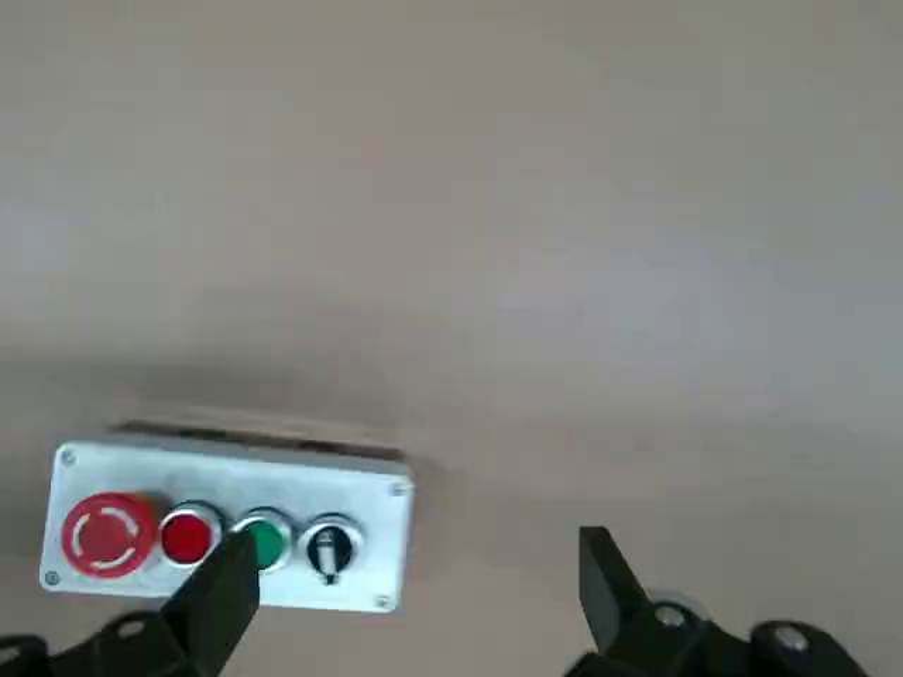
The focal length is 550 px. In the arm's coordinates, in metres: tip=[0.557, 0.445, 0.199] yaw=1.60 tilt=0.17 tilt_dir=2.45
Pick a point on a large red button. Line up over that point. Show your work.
Large red button: pixel (110, 528)
Spot straight below the gripper: (407, 431)
Gap right in the image ≈ -0.135 m
Gap up in the image ≈ -0.026 m
Image right, in the arm's axes = (cos(yaw), sin(yaw)) = (cos(1.60), sin(1.60)) = (-0.029, 1.000)
Image up, in the arm's axes = (-sin(yaw), cos(yaw)) = (-1.000, -0.029)
Move = gap right × image right + gap up × image up = -0.135 × (-0.029, 1.000) + (-0.026) × (-1.000, -0.029) = (0.030, -0.134) m
New position = tip + move = (0.557, 0.445) + (0.030, -0.134) = (0.587, 0.311) m
Distance to move = √(0.030² + (-0.134)²) = 0.137 m
Lined up before the move (within 0.02 m)? 0.137 ≥ 0.02, so no
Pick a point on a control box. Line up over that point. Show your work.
Control box: pixel (143, 507)
Spot straight below the gripper: (407, 431)
Gap right in the image ≈ -0.124 m
Gap up in the image ≈ -0.019 m
Image right, in the arm's axes = (cos(yaw), sin(yaw)) = (cos(1.60), sin(1.60)) = (-0.029, 1.000)
Image up, in the arm's axes = (-sin(yaw), cos(yaw)) = (-1.000, -0.029)
Move = gap right × image right + gap up × image up = -0.124 × (-0.029, 1.000) + (-0.019) × (-1.000, -0.029) = (0.023, -0.123) m
New position = tip + move = (0.557, 0.445) + (0.023, -0.123) = (0.580, 0.322) m
Distance to move = √(0.023² + (-0.123)²) = 0.125 m
Lined up before the move (within 0.02 m)? 0.125 ≥ 0.02, so no
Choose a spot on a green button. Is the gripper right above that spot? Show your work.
Green button: pixel (268, 539)
Spot straight below the gripper: (407, 431)
Gap right in the image ≈ -0.067 m
Gap up in the image ≈ -0.036 m
Image right, in the arm's axes = (cos(yaw), sin(yaw)) = (cos(1.60), sin(1.60)) = (-0.029, 1.000)
Image up, in the arm's axes = (-sin(yaw), cos(yaw)) = (-1.000, -0.029)
Move = gap right × image right + gap up × image up = -0.067 × (-0.029, 1.000) + (-0.036) × (-1.000, -0.029) = (0.038, -0.066) m
New position = tip + move = (0.557, 0.445) + (0.038, -0.066) = (0.595, 0.379) m
Distance to move = √(0.038² + (-0.066)²) = 0.076 m
Lined up (within 0.02 m)? 0.076 ≥ 0.02, so no
